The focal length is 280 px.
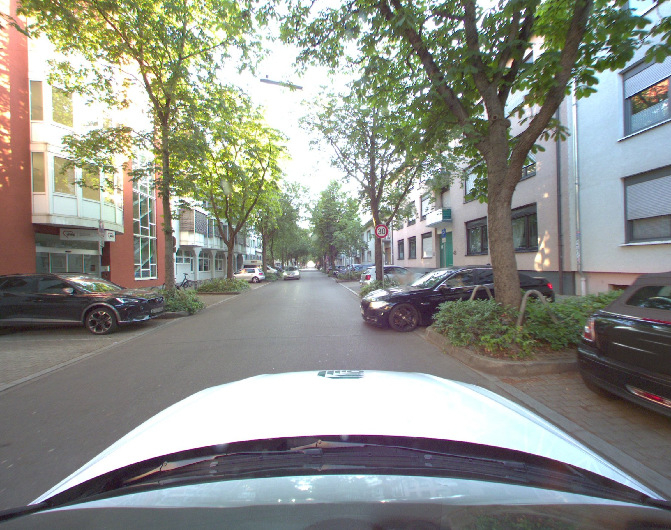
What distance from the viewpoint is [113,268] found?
52.3 feet

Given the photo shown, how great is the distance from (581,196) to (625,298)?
8469mm

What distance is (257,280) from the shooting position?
2796 centimetres

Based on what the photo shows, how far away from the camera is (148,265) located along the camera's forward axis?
71.7 ft

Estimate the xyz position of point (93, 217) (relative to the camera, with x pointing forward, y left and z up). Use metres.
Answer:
(12.86, 10.93, 2.12)

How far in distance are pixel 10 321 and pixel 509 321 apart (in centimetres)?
1103

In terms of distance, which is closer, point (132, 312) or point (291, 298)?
point (132, 312)

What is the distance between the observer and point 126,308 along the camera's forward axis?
23.9 feet

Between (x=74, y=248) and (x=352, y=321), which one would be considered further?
(x=74, y=248)

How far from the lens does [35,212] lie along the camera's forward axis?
37.3ft

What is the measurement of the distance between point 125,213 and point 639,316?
2147cm

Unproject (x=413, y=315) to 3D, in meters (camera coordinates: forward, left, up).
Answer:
(6.58, -1.82, -1.15)

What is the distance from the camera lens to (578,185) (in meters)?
9.28

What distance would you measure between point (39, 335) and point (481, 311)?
10312mm

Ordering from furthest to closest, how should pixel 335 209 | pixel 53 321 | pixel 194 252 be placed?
1. pixel 335 209
2. pixel 194 252
3. pixel 53 321

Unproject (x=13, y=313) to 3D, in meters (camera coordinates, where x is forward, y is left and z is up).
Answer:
(6.88, 7.76, -1.16)

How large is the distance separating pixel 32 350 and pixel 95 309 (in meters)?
1.59

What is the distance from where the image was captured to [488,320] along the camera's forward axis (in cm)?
475

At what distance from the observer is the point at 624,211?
8.09m

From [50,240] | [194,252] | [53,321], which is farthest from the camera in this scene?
[194,252]

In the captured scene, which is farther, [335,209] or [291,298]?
[335,209]

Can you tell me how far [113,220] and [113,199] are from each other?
106 centimetres

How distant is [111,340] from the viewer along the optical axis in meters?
6.59
